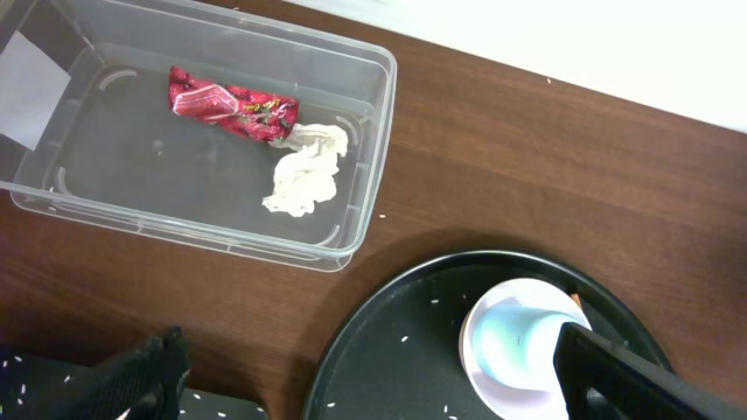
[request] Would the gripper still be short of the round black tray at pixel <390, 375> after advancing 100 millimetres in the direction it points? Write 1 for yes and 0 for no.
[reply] 1
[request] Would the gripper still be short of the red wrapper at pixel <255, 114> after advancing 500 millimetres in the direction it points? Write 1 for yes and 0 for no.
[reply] 0
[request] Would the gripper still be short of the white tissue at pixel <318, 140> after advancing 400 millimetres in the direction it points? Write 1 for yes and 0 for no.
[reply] 0
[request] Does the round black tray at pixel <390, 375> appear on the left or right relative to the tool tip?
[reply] Right!
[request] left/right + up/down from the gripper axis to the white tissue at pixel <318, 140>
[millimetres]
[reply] The alignment correction needed for the white tissue at pixel <318, 140> in the tool frame is 56 millimetres to the left and 30 millimetres down.
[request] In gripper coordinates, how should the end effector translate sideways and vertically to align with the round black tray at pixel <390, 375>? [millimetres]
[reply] It's 14 millimetres to the right and 216 millimetres down in the gripper's frame.
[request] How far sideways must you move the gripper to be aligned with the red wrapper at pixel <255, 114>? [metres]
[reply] 0.121 metres to the left or so.
